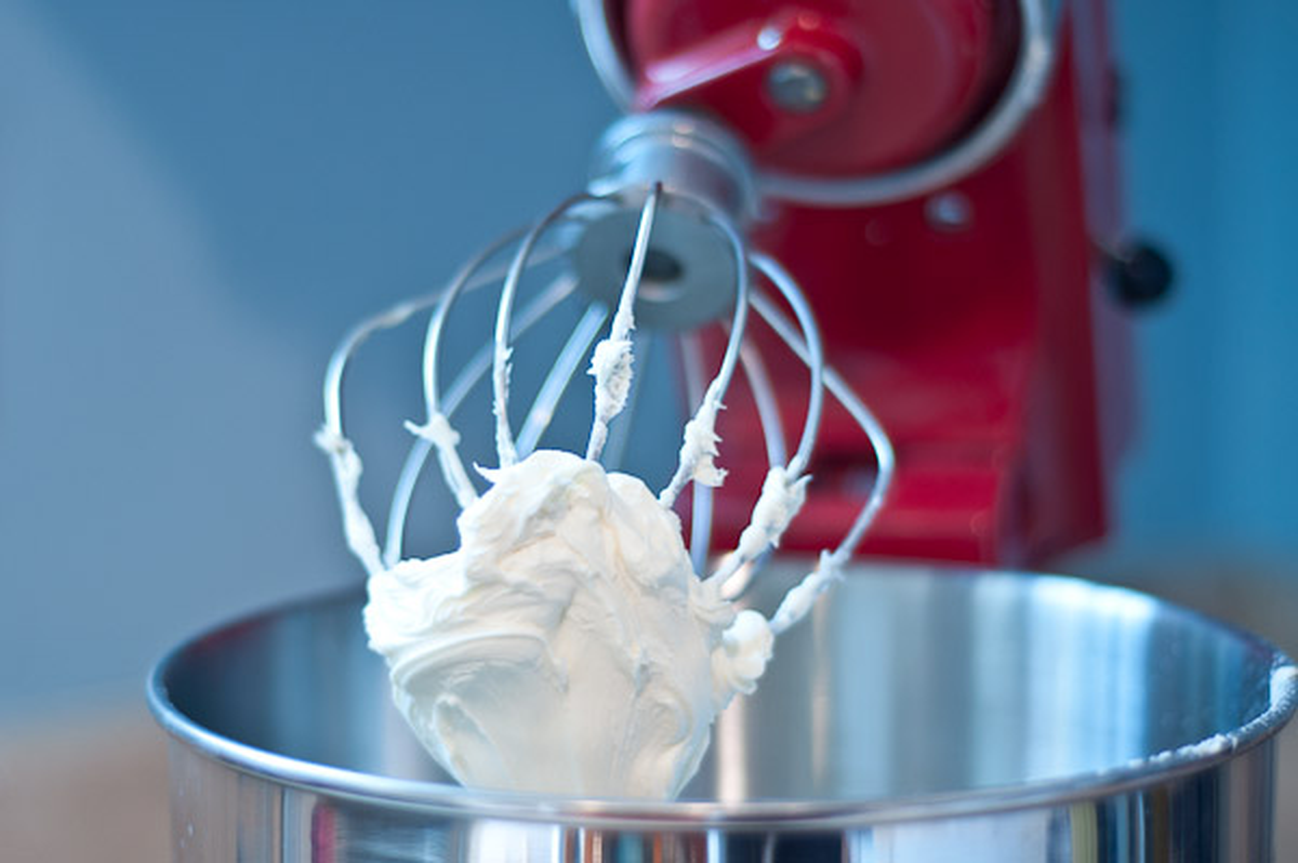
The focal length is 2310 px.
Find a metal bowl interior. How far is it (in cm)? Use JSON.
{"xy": [816, 708], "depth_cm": 48.5}
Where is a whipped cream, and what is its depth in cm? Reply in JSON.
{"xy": [565, 636], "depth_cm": 38.8}
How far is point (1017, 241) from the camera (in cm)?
52.5
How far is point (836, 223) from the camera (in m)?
0.538
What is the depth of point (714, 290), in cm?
42.6
